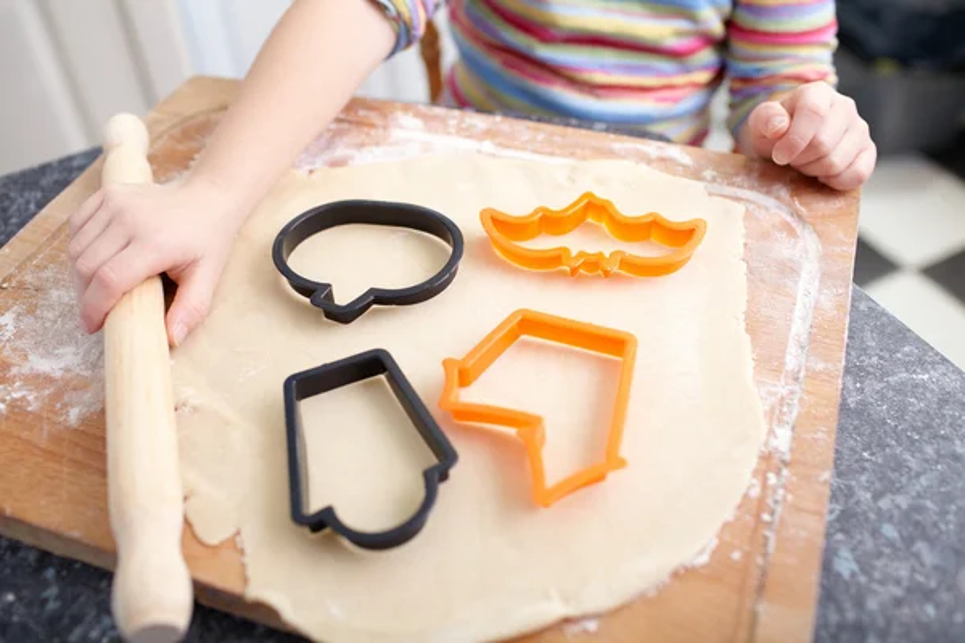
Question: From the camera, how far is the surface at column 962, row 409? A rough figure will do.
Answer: ~57 cm

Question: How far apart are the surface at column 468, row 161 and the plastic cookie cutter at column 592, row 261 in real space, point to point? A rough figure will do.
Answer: ~10 cm

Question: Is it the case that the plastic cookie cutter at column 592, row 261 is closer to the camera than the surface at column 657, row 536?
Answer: no

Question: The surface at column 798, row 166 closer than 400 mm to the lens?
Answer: no

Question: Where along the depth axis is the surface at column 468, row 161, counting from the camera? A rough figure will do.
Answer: ~65 cm

